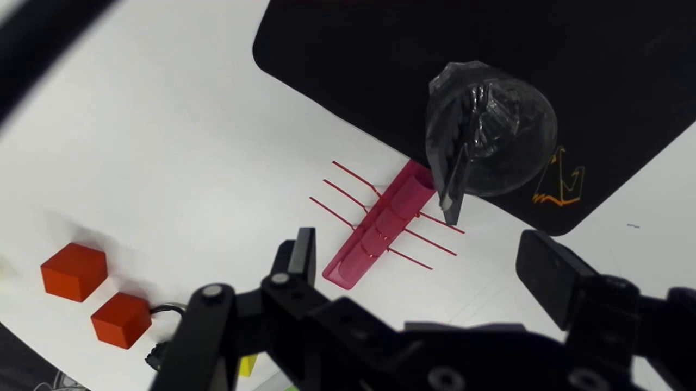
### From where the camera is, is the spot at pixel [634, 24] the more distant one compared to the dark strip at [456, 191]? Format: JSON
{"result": true}

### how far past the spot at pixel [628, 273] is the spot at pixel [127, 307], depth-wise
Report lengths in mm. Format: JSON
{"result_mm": 104}

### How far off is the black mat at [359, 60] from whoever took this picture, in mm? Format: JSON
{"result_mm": 335}

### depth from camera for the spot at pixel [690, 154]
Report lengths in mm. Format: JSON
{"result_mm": 341}

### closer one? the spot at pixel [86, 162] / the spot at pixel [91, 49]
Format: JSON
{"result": "spot at pixel [91, 49]"}

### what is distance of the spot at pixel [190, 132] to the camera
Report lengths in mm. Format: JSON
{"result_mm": 394}

